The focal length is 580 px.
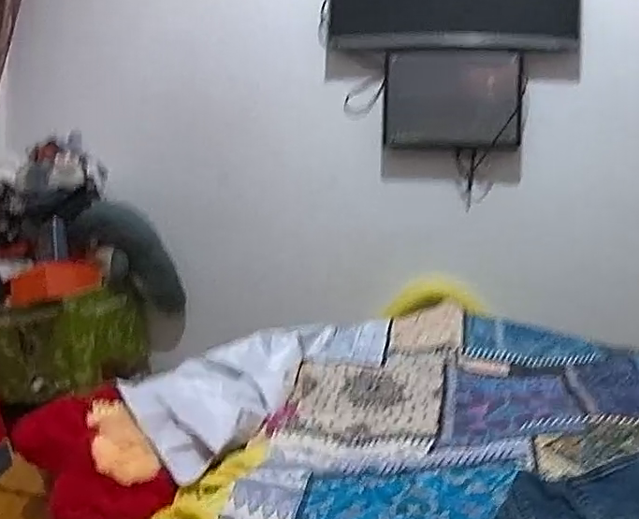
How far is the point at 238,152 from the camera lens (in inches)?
74.09

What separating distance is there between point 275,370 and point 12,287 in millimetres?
1046

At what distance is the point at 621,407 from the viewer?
694 millimetres

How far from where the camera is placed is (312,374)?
3.061ft

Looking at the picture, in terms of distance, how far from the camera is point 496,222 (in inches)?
67.29

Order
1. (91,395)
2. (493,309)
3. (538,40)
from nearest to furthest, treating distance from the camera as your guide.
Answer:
(91,395) < (538,40) < (493,309)

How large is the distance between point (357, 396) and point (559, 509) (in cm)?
41.7

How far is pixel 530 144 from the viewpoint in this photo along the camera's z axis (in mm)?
1649

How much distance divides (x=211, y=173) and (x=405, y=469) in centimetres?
146.0

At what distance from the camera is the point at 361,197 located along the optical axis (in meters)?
1.80

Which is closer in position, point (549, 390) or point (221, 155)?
point (549, 390)

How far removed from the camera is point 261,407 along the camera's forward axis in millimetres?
908

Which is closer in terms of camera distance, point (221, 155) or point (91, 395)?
point (91, 395)

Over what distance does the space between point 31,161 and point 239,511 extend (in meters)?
1.65

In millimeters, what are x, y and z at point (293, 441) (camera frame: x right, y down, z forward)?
(-41, 243, 754)

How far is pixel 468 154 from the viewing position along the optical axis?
1.70m

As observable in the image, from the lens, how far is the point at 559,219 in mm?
1655

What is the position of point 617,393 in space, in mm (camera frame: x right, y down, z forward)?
(439, 192, 753)

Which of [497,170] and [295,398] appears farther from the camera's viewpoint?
[497,170]

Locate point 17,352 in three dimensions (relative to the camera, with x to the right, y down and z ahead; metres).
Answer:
(-0.977, 0.229, 1.632)

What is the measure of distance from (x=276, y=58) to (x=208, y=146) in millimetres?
360

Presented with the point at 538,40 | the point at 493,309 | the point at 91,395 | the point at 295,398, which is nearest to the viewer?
the point at 91,395

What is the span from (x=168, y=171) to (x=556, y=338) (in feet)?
4.70
